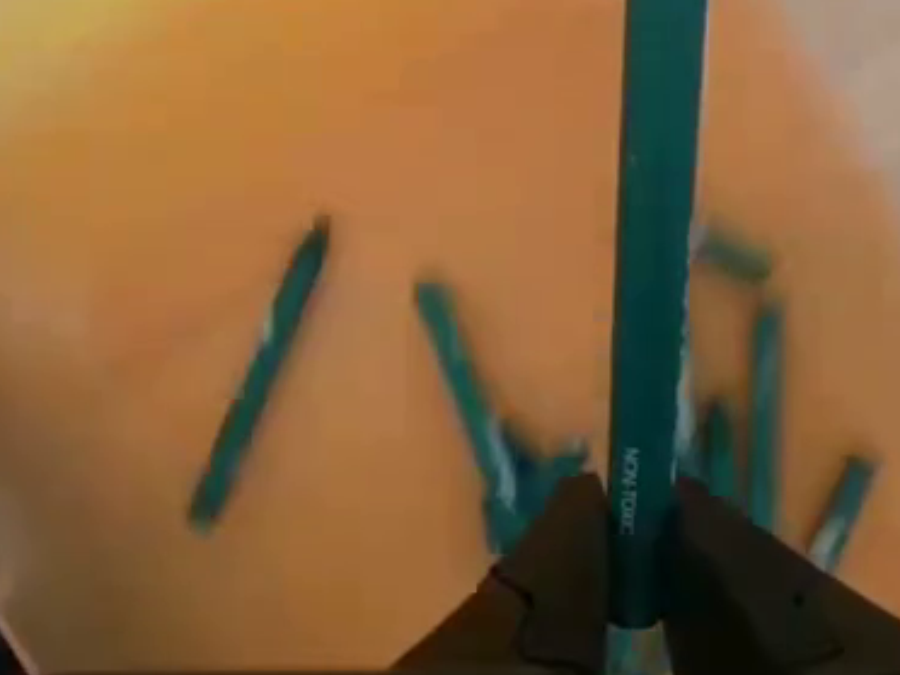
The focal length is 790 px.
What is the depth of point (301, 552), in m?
0.214
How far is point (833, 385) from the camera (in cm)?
21.0
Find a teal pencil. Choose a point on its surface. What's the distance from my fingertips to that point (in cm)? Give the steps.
Where the fingertips would meet: pixel (632, 514), depth ≈ 11.0 cm
Teal pencil: pixel (281, 320), depth ≈ 20.8 cm
Ahead = object depth - fingertip depth = 20.8 - 11.0 = 9.8 cm
Right of the fingertips ≈ -8.4 cm
Down from the fingertips ≈ -3.4 cm
Straight-line distance = sqrt(ahead^2 + right^2 + down^2) = sqrt(9.8^2 + (-8.4)^2 + (-3.4)^2) = 13.3 cm
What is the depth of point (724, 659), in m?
0.073
